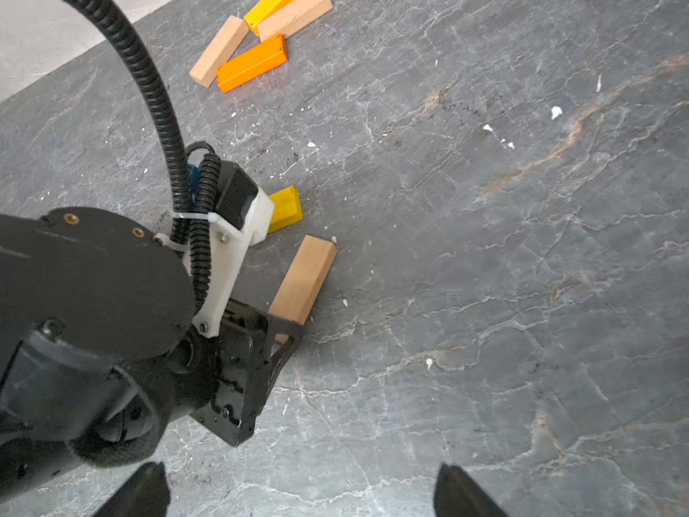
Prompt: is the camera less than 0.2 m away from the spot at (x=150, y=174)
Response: no

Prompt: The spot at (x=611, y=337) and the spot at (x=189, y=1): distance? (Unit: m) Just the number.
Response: 0.64

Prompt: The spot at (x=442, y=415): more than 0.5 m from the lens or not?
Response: no

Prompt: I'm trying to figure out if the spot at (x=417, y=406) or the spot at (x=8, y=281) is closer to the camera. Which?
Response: spot at (x=8, y=281)

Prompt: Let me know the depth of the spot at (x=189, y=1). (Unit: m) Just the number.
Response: 0.54

